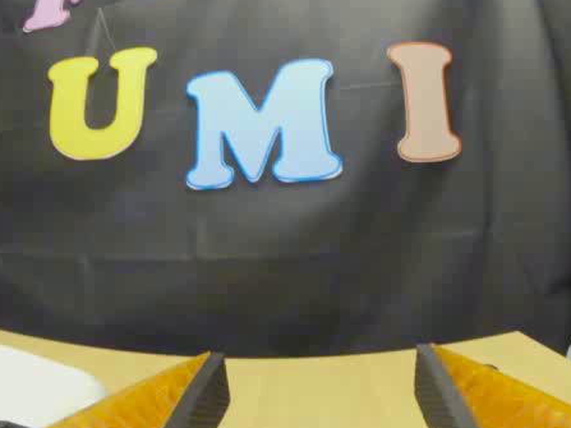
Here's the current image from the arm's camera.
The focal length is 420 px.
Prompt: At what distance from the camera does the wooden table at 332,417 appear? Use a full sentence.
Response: From the lens, the wooden table at 332,417 is about 53.3 cm away.

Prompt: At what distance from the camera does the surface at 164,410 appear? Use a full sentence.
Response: From the lens, the surface at 164,410 is about 10.3 cm away.

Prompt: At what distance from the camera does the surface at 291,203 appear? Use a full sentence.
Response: From the lens, the surface at 291,203 is about 93.7 cm away.

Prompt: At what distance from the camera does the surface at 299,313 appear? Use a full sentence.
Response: From the lens, the surface at 299,313 is about 96.1 cm away.

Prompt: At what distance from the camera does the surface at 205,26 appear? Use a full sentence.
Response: From the lens, the surface at 205,26 is about 94.0 cm away.

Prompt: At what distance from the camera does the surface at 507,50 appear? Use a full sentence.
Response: From the lens, the surface at 507,50 is about 76.8 cm away.

